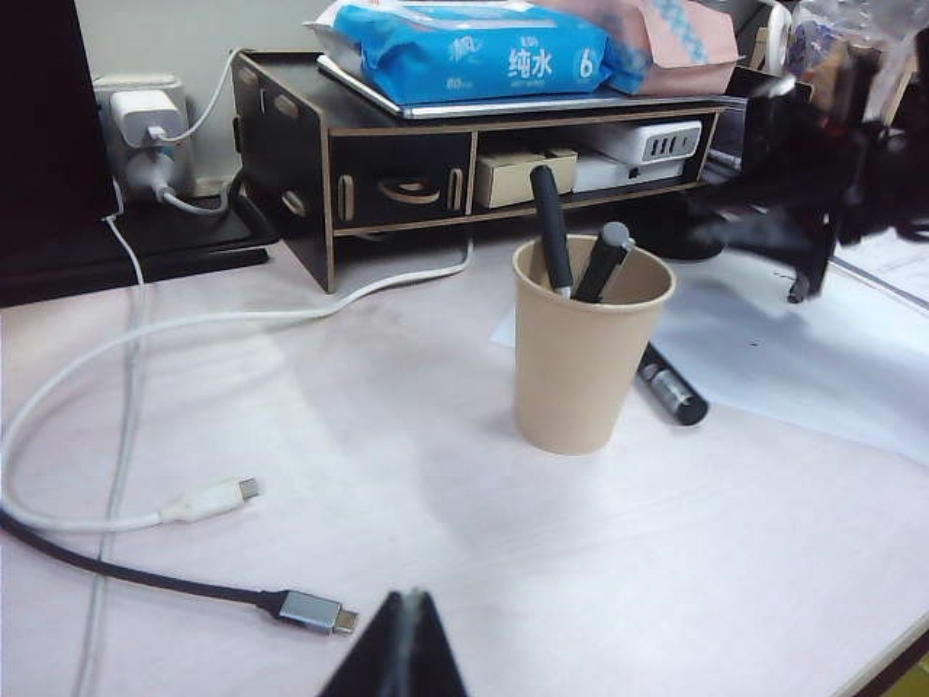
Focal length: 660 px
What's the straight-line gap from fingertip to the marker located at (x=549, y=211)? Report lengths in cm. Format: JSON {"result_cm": 24.9}
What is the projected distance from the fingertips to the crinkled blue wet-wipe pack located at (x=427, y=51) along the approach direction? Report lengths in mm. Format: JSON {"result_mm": 382}
